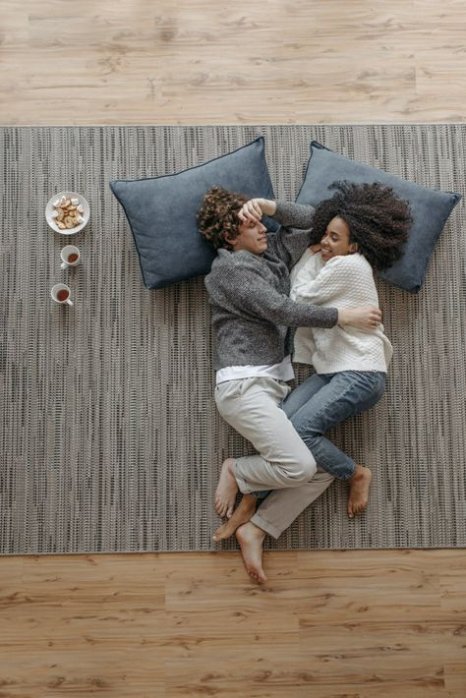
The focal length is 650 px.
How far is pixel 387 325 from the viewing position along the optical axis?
209 cm

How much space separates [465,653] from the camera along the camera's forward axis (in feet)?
6.53

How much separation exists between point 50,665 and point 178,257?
128 cm

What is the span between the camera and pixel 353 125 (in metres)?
2.14

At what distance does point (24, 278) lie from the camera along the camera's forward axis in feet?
6.80

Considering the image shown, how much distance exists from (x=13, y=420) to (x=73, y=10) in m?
1.36

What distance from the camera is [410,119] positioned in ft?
7.11

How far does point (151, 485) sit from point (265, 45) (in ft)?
4.87

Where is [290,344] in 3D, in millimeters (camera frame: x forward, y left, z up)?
(2037, -180, 14)

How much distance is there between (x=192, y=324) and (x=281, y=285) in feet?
1.04

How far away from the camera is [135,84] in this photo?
7.06 feet

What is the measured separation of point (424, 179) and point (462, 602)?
1.35 metres

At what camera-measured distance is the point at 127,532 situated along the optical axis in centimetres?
200

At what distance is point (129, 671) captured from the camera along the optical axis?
1955mm

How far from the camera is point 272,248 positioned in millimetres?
1997

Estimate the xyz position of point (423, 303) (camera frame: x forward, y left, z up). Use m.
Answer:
(2.10, -0.61, 0.15)

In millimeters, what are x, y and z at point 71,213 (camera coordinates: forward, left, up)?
(2039, 506, 423)

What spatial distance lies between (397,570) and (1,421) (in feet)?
4.31
